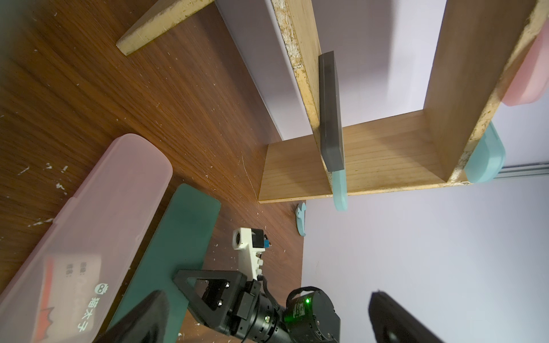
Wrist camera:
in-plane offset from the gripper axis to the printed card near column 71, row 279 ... left: 18.5cm / down: 6.0cm
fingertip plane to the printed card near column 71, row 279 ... 5.8cm
